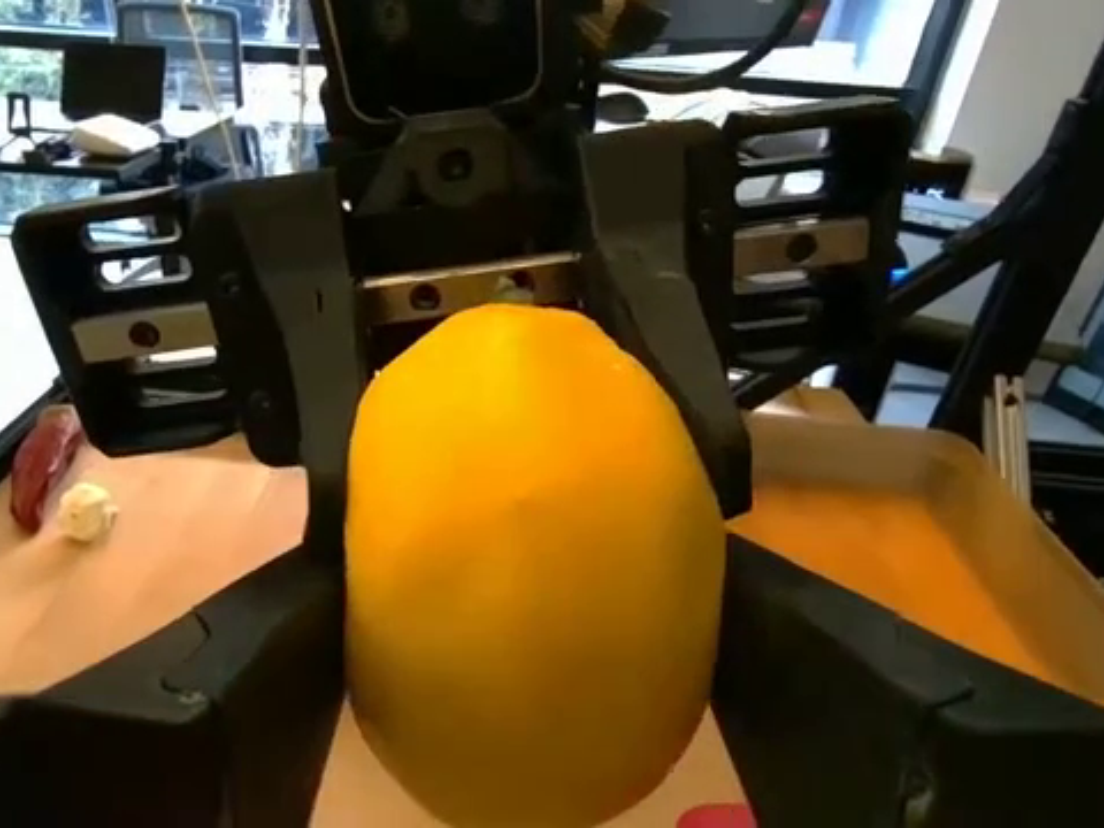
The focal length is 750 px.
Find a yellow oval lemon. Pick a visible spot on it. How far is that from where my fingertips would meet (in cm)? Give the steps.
Where the fingertips would meet: at (529, 552), depth ≈ 11.0 cm
Yellow oval lemon: at (537, 525), depth ≈ 7.6 cm
Ahead = object depth - fingertip depth = 7.6 - 11.0 = -3.4 cm
Right of the fingertips ≈ -0.2 cm
Down from the fingertips ≈ -0.8 cm
Total distance = √(ahead² + right² + down²) = √((-3.4)² + (-0.2)² + (-0.8)²) = 3.5 cm
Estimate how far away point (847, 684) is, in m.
0.07
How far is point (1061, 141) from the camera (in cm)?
46.1
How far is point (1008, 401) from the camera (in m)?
0.55
